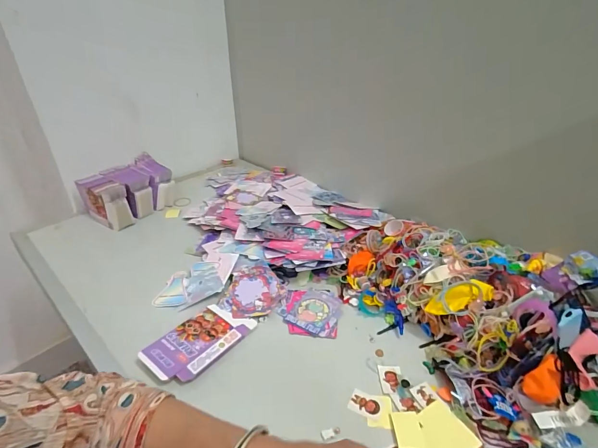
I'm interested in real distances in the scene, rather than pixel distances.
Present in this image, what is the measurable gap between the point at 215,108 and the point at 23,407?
2.866 feet

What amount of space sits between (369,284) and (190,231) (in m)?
0.411

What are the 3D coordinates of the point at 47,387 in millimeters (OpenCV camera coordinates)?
(-205, 133, 282)

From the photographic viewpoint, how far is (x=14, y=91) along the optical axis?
33.88 inches

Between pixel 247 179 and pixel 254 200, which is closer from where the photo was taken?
pixel 254 200

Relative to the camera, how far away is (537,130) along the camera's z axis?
0.548 meters

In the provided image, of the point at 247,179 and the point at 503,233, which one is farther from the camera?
the point at 247,179

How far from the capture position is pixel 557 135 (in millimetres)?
548

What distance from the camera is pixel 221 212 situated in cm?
78.5

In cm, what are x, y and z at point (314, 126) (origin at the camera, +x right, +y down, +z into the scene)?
(3.7, -24.2, 85.3)

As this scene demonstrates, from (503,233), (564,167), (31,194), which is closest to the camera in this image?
(564,167)

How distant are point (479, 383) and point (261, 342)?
297 millimetres

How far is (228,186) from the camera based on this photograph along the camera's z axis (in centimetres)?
90.9

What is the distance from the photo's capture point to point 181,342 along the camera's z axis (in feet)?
1.606

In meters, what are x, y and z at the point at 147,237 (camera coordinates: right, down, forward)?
(-0.338, 0.029, 0.768)

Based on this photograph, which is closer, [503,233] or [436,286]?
[436,286]

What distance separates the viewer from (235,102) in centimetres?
87.7

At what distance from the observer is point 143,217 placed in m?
0.816

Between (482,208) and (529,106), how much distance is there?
223mm

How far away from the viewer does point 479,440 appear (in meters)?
0.379

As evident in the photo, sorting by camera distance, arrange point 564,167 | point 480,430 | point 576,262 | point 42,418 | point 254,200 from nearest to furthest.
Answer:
point 42,418 → point 480,430 → point 576,262 → point 564,167 → point 254,200

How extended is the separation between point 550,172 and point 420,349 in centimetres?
38.8

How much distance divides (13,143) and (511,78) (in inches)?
44.30
